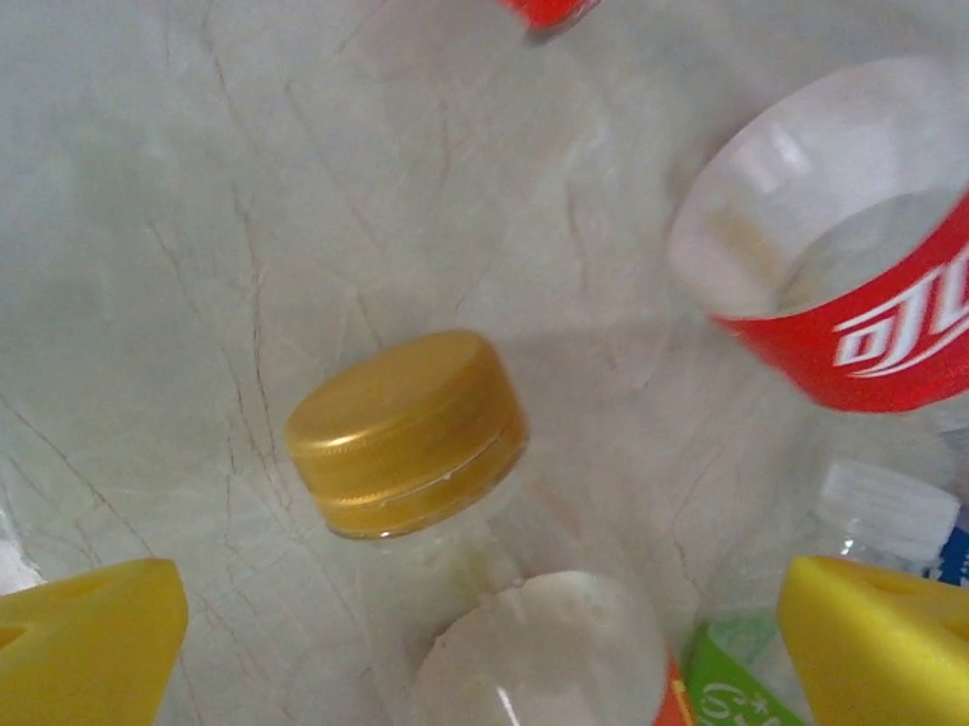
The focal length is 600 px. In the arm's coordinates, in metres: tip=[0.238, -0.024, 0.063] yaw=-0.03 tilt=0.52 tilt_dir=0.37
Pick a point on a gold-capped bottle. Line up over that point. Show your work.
Gold-capped bottle: pixel (406, 431)
Going straight down, the gripper lands at: (382, 475)
Error right in the image: about -0.010 m, ignoring height (the point only appears right of the landing spot because of the viewpoint)
Error up in the image: about 0.027 m
Image right, in the arm's axes = (cos(yaw), sin(yaw)) = (cos(-0.03), sin(-0.03)) = (1.000, -0.030)
Image up, in the arm's axes = (-sin(yaw), cos(yaw)) = (0.030, 1.000)
Move = error right * image right + error up * image up = -0.010 * (1.000, -0.030) + 0.027 * (0.030, 1.000) = (-0.009, 0.027) m
New position = tip + move = (0.238, -0.024) + (-0.009, 0.027) = (0.229, 0.003) m
Distance to move = sqrt((-0.009)^2 + 0.027^2) = 0.028 m
Lined up to begin with (within 0.02 m)? 0.028 >= 0.02, so no
